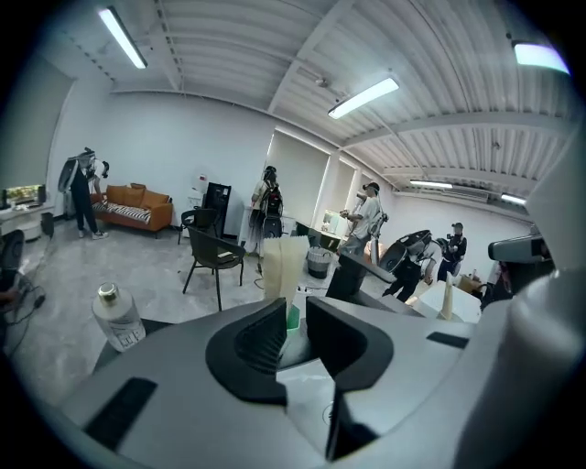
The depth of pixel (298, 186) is 313 centimeters.
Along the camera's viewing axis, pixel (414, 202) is 386 centimeters out.
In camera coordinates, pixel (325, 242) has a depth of 340 centimeters.
